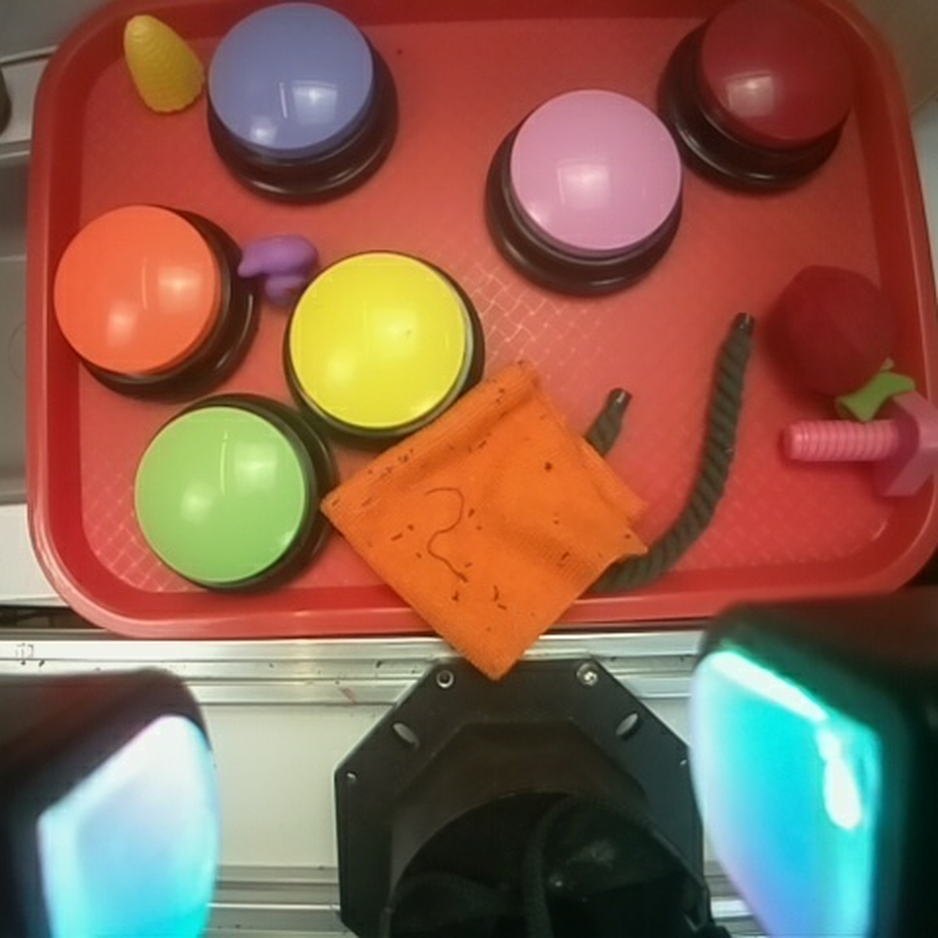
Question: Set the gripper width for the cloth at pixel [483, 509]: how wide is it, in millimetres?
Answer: 102

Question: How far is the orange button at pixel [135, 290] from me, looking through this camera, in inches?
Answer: 9.9

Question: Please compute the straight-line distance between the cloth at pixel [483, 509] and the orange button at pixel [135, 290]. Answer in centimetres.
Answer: 16.5

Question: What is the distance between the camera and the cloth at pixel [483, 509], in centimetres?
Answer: 26.9

